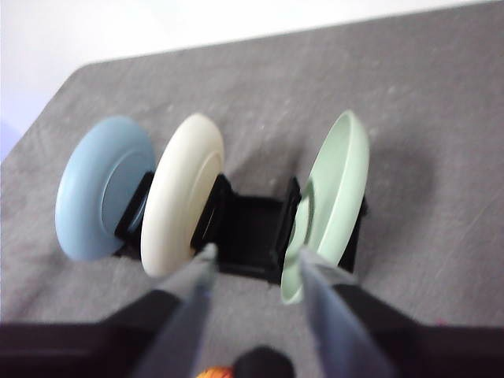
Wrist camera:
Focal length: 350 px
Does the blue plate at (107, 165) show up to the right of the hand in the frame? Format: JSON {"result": false}
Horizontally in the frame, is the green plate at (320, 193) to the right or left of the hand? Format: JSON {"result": "right"}
